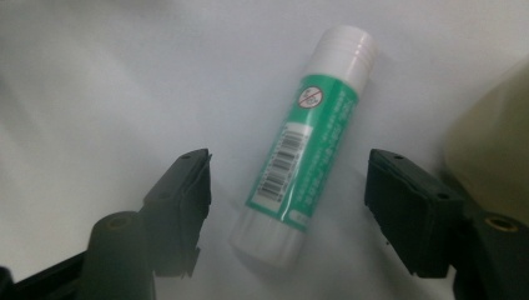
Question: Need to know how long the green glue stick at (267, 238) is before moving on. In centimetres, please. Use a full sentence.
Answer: The true length of the green glue stick at (267, 238), not its pixel size, is 9.5 centimetres.

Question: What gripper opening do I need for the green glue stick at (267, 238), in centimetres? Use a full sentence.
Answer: The green glue stick at (267, 238) has a width of 2.1 centimetres.

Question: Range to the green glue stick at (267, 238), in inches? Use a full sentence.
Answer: The range from the camera to the green glue stick at (267, 238) is 3.5 inches.

